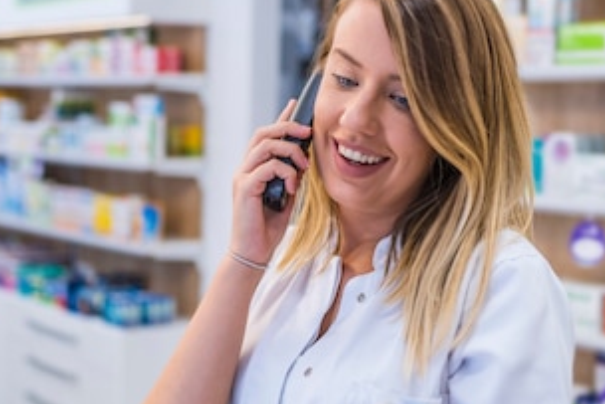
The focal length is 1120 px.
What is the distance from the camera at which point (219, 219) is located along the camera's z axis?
155 inches

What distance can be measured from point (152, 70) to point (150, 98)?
99 mm

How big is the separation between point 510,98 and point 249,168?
0.38m

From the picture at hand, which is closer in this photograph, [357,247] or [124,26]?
[357,247]

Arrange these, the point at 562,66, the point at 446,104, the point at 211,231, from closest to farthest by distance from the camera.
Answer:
the point at 446,104 < the point at 562,66 < the point at 211,231

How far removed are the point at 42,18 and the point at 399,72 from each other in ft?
10.2

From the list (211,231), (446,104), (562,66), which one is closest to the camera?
(446,104)

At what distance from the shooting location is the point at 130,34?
423 cm

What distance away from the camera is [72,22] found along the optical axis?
4134mm

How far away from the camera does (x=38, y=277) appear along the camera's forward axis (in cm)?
446

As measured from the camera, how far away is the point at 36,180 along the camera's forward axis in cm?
469

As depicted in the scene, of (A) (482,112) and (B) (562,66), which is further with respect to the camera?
(B) (562,66)

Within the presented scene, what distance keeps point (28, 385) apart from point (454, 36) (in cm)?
328

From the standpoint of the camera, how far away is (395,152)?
4.74ft

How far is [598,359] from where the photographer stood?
10.1 feet

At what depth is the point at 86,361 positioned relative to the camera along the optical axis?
12.9 ft

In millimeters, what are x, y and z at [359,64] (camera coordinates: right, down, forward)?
(72, -177, 1460)

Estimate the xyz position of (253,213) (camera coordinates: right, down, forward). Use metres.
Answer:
(-0.07, 0.02, 1.56)

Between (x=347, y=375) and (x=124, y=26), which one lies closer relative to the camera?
(x=347, y=375)

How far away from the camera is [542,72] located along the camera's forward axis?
2.91m

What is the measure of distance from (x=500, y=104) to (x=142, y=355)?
259 cm

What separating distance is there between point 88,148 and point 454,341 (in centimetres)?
301

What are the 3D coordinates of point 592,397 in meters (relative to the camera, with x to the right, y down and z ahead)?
(0.76, 0.51, 3.04)
